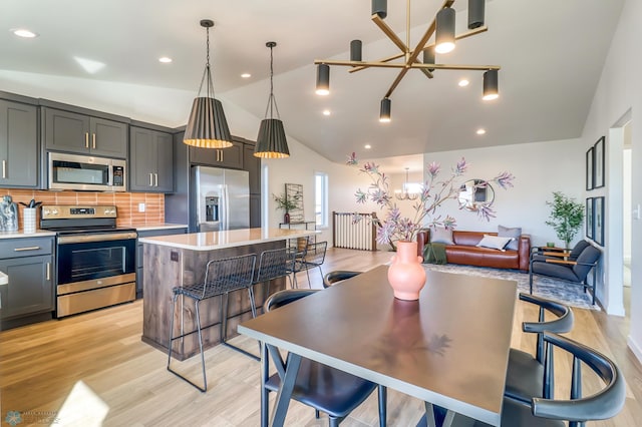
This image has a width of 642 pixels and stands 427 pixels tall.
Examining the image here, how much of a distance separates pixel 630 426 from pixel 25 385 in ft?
12.6

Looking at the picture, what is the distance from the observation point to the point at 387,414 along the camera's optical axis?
6.22 ft

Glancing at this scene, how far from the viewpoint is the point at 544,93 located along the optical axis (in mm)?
4602

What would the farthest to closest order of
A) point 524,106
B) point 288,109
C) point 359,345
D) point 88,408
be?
point 288,109, point 524,106, point 88,408, point 359,345

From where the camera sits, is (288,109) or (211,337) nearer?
(211,337)

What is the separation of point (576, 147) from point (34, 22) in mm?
8007

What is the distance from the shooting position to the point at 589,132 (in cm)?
507

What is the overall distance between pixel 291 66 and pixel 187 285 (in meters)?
3.24

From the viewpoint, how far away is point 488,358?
97 centimetres

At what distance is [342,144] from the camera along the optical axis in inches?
290

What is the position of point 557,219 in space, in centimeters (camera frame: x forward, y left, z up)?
(603, -459, -11)

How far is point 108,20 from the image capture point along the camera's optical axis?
8.87ft

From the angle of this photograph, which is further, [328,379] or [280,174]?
[280,174]

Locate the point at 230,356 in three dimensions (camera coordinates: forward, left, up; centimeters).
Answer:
(261, 76, -120)

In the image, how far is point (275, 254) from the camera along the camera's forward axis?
2.97 meters

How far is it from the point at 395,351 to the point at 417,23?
357 centimetres

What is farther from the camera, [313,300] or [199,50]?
[199,50]

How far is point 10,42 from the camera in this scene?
2904mm

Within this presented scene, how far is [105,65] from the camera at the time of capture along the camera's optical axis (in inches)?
143

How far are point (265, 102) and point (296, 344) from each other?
534 cm

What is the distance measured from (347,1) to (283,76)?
2115 mm

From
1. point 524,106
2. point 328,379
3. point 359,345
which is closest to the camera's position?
point 359,345

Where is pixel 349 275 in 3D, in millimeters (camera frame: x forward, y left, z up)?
(2311, -213, -459)
